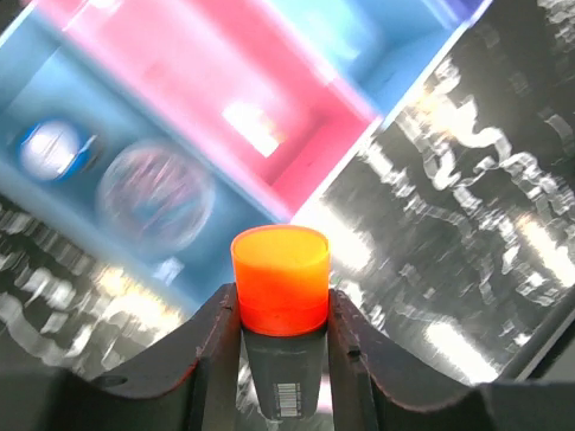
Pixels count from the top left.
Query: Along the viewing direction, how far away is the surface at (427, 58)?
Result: 272 mm, roughly.
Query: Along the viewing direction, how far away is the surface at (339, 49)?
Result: 323 mm, roughly.
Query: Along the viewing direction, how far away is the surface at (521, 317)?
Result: 412 mm, roughly.
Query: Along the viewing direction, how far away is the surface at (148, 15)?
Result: 286 mm, roughly.
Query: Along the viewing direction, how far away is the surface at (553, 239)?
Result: 408 mm, roughly.
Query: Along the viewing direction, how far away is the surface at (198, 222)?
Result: 265 mm, roughly.
